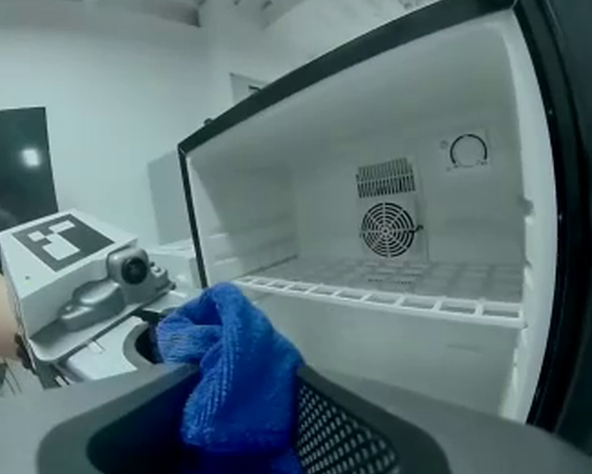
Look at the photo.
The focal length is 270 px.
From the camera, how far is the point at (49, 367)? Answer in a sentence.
The point at (49, 367) is at a depth of 10 centimeters.
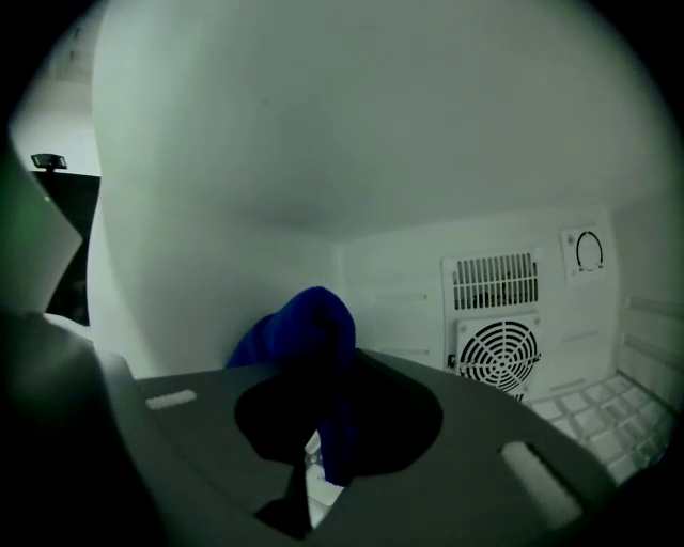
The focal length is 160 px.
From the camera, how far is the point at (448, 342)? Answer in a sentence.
The point at (448, 342) is at a depth of 13 centimeters.
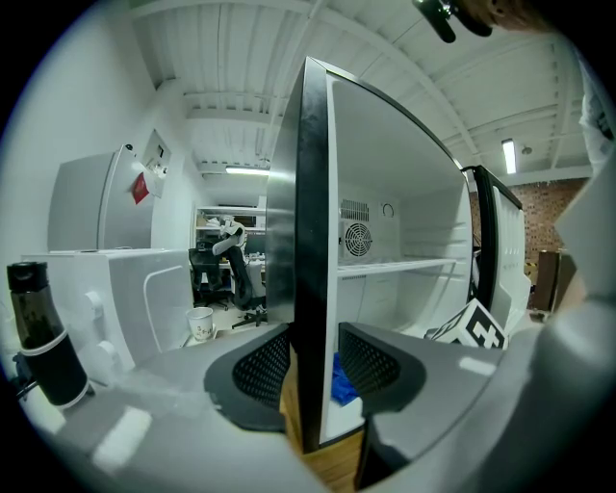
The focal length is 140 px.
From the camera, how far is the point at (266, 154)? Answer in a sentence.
The point at (266, 154) is at a depth of 261 centimeters.
